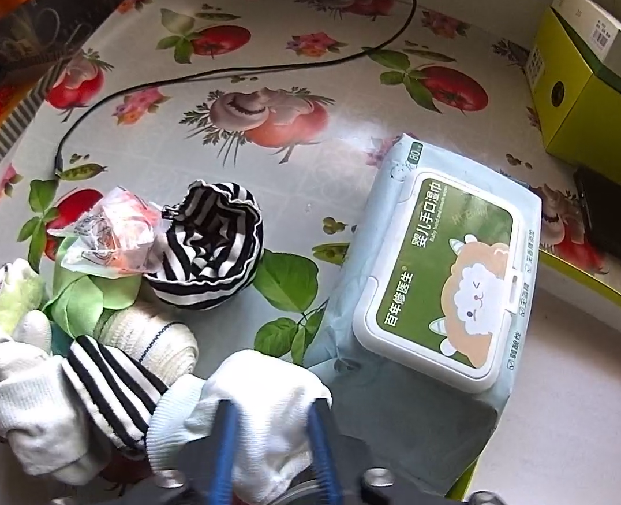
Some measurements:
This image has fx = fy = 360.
Input: Seen from the camera, which is farther off, pixel (71,449) or pixel (425,41)?
a) pixel (425,41)
b) pixel (71,449)
Output: a)
Input: How far does pixel (197,54) lie from the point of view of this shot?
a) 470 millimeters
b) 327 millimeters
Output: b)
Input: Which one is closer to the lens, pixel (502,457) or pixel (430,340), in this image?
a) pixel (502,457)
b) pixel (430,340)
Output: b)
Input: Please compute the straight-line distance between pixel (502,457) and pixel (430,340).
a) 153 millimeters
b) 54 millimeters
c) 108 millimeters
d) 77 millimeters
Output: c)
Input: Let me check the distance from pixel (71,449) to pixel (52,457). Use mm.
Output: 11 millimeters
Input: the depth at pixel (482,192)?
a) 161 millimeters
b) 321 millimeters
c) 641 millimeters
d) 1279 millimeters
Output: a)
Input: Is pixel (52,457) less than 80 millimeters away from where the picture was taken?
a) Yes
b) No
Output: b)
